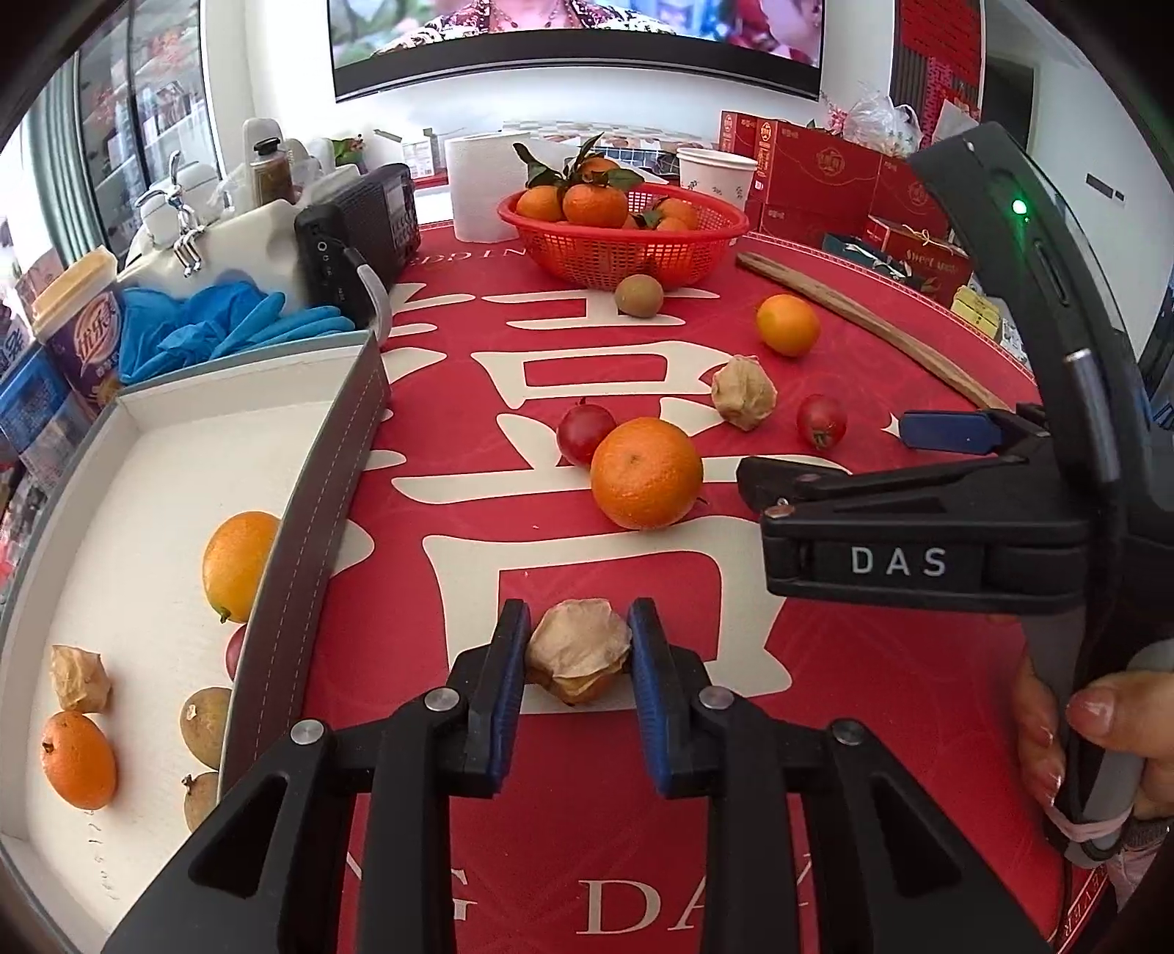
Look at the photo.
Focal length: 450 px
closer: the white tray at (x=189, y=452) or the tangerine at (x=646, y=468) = tangerine
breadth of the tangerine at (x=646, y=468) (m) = 0.03
